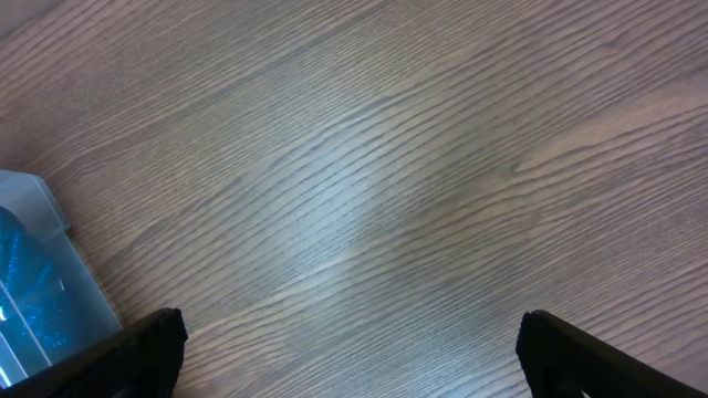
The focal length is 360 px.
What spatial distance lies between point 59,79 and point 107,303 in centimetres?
24.4

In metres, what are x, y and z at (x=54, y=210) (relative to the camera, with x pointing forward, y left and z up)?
(0.371, 0.309, -0.014)

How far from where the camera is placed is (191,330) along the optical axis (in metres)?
0.374

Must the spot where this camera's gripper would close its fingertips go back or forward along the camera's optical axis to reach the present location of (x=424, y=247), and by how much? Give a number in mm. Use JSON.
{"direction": "forward", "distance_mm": 262}

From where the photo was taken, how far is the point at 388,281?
360mm

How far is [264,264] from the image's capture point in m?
0.368

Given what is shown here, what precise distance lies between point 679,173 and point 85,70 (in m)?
0.608

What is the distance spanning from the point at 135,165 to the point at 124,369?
0.360 meters

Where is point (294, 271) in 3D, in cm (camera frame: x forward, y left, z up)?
(36.6, 5.7, -7.5)

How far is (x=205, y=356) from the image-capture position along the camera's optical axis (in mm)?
374

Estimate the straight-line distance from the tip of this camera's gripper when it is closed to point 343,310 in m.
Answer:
0.280

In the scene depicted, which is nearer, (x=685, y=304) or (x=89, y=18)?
(x=685, y=304)

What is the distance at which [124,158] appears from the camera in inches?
14.79

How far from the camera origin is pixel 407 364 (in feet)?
1.181

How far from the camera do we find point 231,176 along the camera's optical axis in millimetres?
368

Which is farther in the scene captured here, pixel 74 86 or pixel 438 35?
pixel 74 86

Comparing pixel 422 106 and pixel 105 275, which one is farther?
pixel 105 275

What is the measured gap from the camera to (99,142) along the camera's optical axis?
37.7 cm

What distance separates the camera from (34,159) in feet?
1.254

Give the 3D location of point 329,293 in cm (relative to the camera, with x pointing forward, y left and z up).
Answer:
(36.4, 2.2, -9.7)

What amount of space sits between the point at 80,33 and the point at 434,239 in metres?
0.428

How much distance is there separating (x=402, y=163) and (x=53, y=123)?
37.2 cm

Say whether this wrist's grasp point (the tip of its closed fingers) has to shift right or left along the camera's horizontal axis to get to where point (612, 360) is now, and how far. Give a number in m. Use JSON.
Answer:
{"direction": "right", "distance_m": 0.048}

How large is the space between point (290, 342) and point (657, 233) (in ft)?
1.235

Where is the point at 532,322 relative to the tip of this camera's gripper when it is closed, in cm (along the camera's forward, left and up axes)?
(-0.6, -4.5, 0.4)
